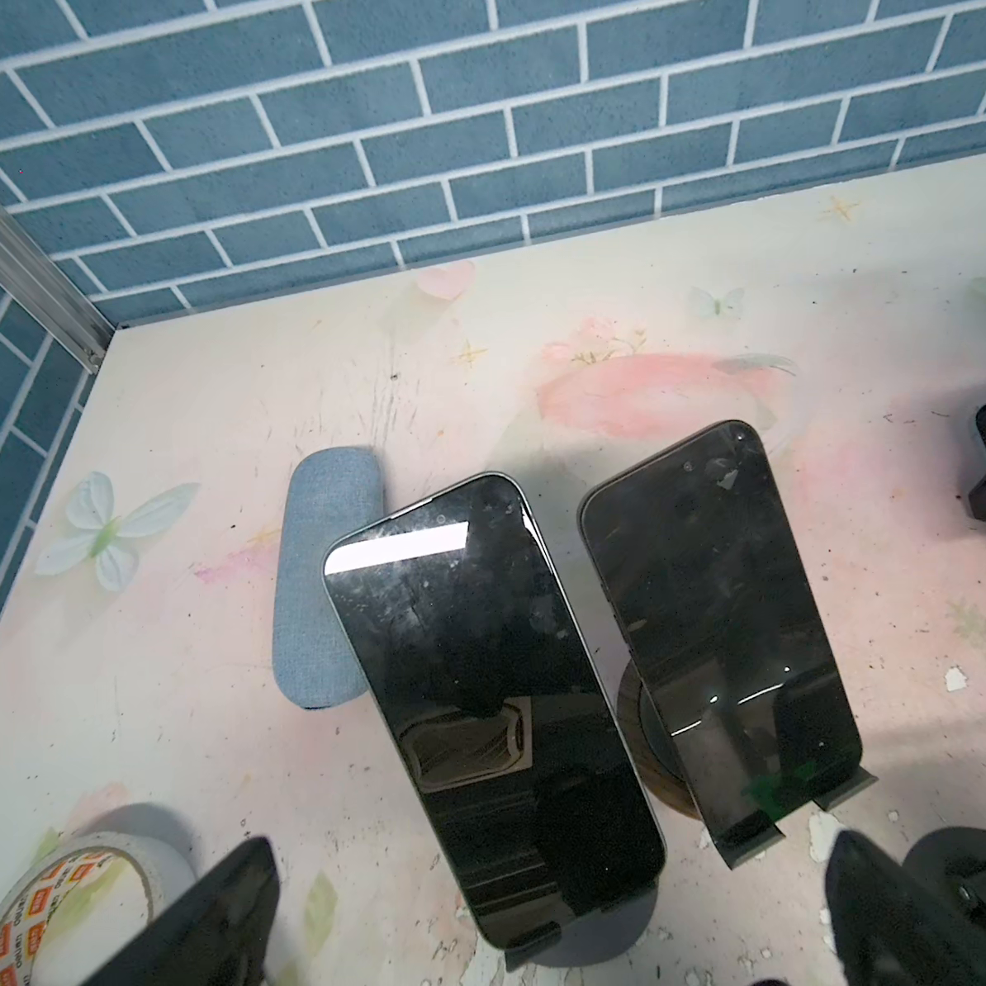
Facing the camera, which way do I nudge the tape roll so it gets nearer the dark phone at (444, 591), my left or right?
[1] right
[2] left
2
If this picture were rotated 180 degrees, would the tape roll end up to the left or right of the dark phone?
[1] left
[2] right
2
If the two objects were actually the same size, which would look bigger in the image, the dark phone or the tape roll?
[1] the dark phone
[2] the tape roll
1
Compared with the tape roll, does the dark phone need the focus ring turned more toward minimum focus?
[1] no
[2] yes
2
